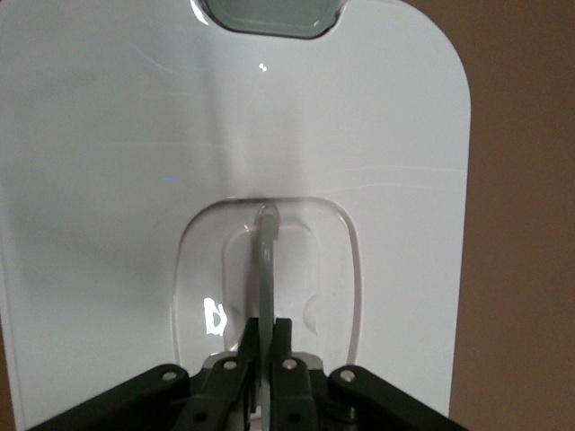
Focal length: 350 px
Find the distance between pixel column 385, row 348 and the camera. Report lengths in centimetres. Reply in plain English.
Pixel column 385, row 348 lies at roughly 24.3 centimetres from the camera.
Quick one: depth of the lid at column 118, row 180? Report lengths in centimetres. Reply in plain English.
The picture puts the lid at column 118, row 180 at a depth of 17.9 centimetres.
Does the camera see pixel column 137, row 391 from a shorter distance than pixel column 140, row 50? (Y/N)
Y.
How far is the thin grey handle at column 267, row 261 from me, looking through this camera? Report lengths in centimetres. Reply in plain English.
The thin grey handle at column 267, row 261 is at a depth of 17.6 centimetres.
Give me the depth of pixel column 53, row 49. Report lengths in centimetres. Reply in plain English.
The scene depth at pixel column 53, row 49 is 16.3 centimetres.
depth from camera for pixel column 107, row 48
Report lengths in centimetres. Reply in plain English.
The camera is separated from pixel column 107, row 48 by 16.8 centimetres.
Depth reading at pixel column 245, row 224? Report lengths in centimetres. Reply in plain English.
Seen from the camera, pixel column 245, row 224 lies at a depth of 20.1 centimetres.
